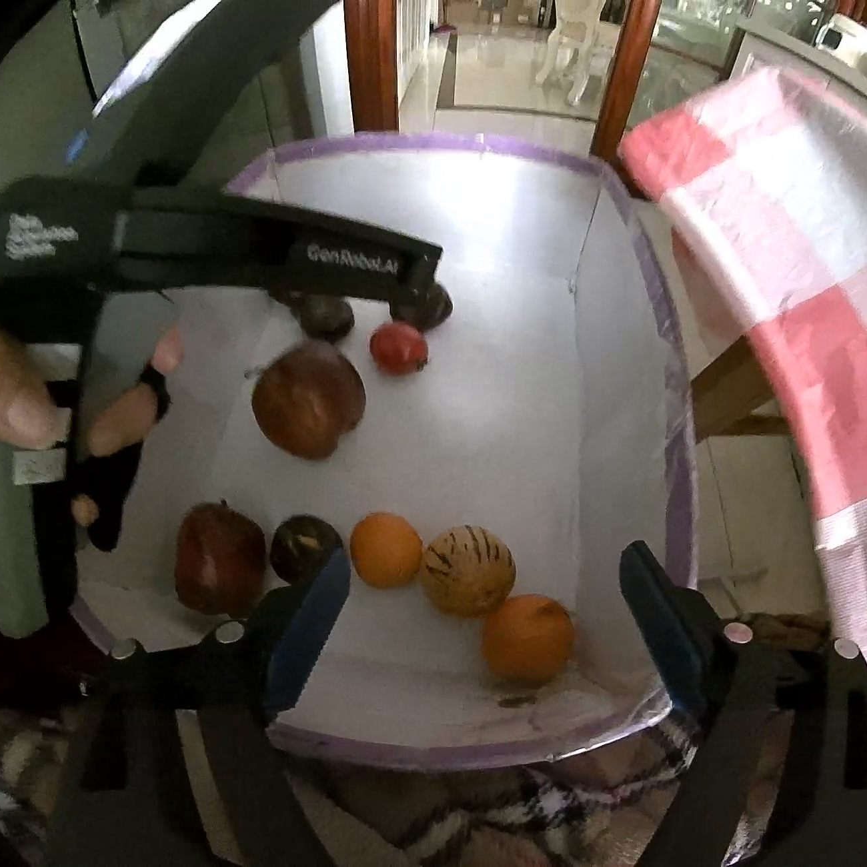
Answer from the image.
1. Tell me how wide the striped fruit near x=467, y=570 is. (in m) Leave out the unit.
0.046
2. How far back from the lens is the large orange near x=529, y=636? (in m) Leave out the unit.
0.175
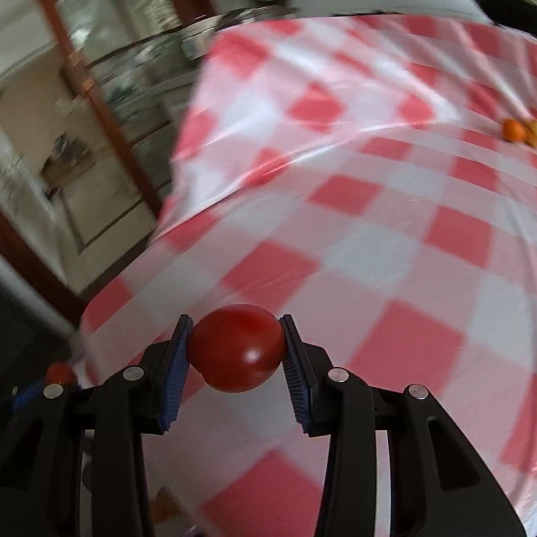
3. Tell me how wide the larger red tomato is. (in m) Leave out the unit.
0.037
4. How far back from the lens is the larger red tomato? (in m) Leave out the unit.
0.094
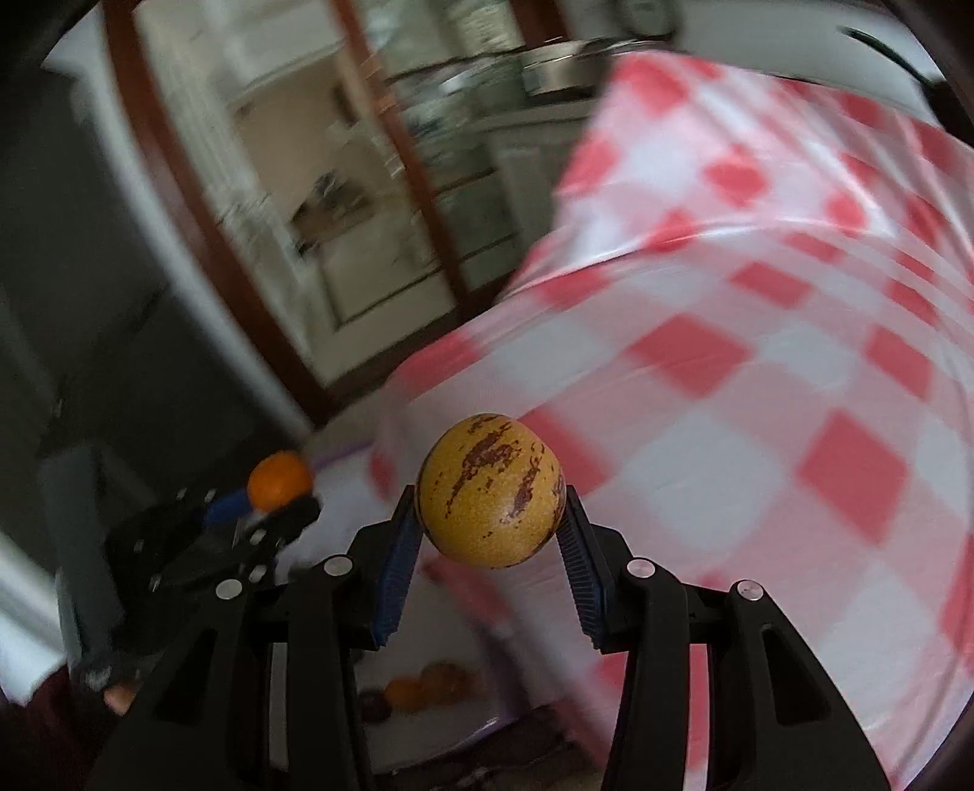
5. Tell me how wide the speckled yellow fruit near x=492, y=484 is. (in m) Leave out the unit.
0.042
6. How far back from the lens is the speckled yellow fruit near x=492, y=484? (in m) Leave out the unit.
0.096
